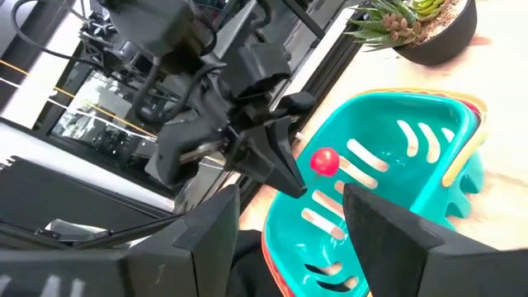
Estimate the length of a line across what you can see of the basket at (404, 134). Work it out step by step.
True size: about 24.3 cm
Edges: (268, 264), (482, 103)
Size in the image = sqrt((482 - 268)^2 + (264 - 103)^2) = 268 px
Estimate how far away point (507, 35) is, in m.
0.315
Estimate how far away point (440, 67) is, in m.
0.365
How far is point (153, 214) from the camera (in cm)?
294.7
